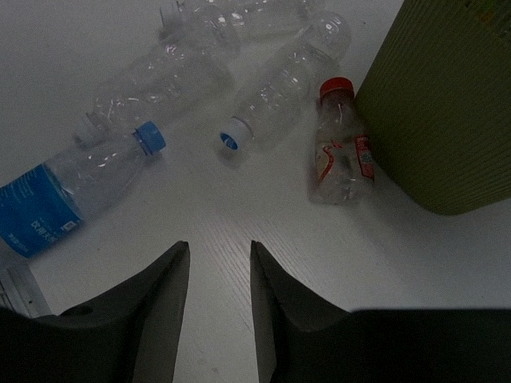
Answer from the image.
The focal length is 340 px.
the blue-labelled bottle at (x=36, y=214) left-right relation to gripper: Left.
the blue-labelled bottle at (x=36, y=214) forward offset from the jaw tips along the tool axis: 116 mm.
